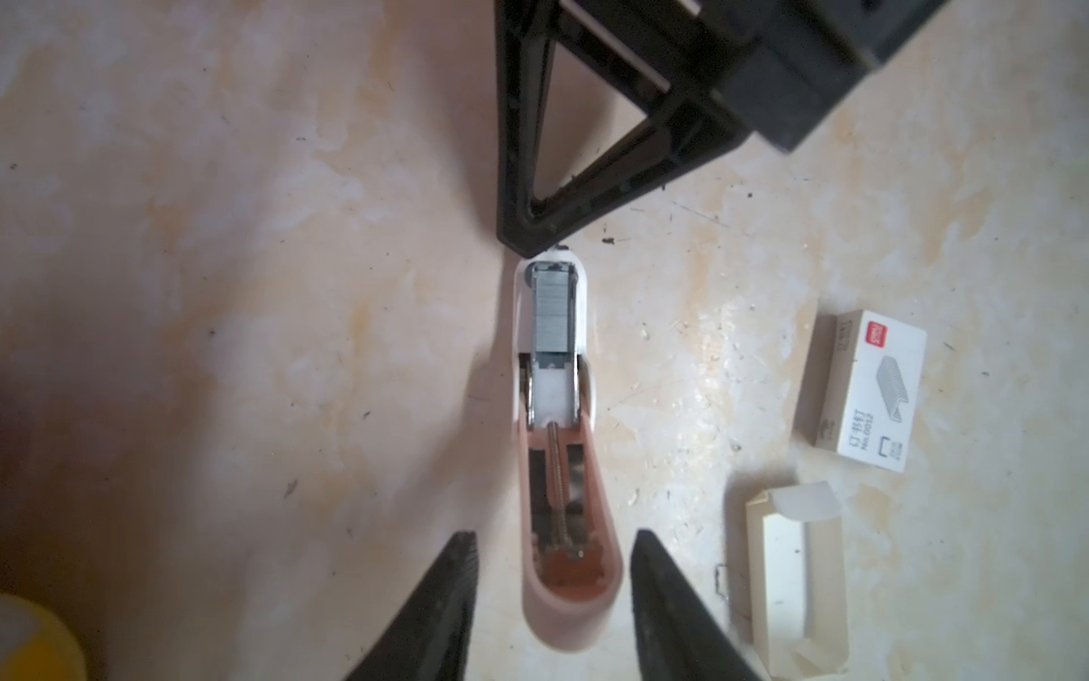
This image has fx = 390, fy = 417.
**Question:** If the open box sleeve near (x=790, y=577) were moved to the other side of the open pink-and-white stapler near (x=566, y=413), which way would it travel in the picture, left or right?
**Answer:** left

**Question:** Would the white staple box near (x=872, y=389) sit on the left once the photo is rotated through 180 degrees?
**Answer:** yes

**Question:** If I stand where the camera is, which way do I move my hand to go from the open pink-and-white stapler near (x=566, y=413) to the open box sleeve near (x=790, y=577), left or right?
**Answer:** right

